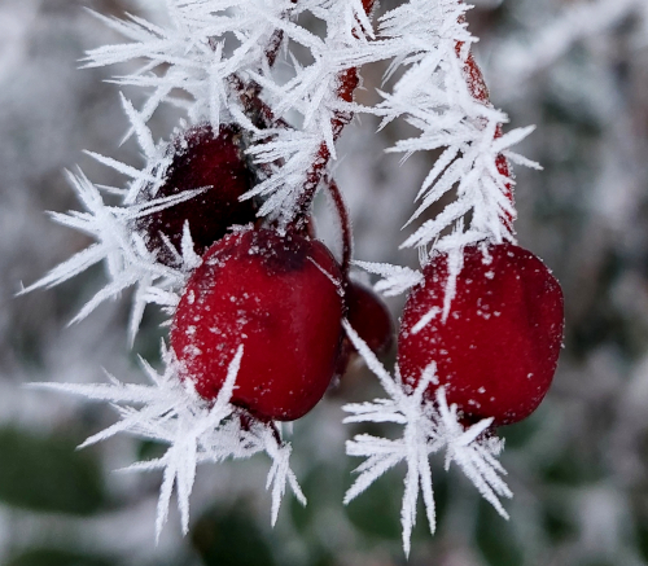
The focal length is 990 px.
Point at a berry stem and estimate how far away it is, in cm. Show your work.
Location: (484, 96)
Endpoints: (460, 0), (512, 223)
Span in pixels = √((512 − 460)² + (223 − 0)²) = 229 px
Actual span ≈ 1.3 cm
Depth = focal length × actual span ÷ span in pixels = 990 × 1.3 ÷ 229 = 5.6 cm
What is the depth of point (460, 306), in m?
0.056
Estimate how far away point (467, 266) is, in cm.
5.7
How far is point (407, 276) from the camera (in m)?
0.057
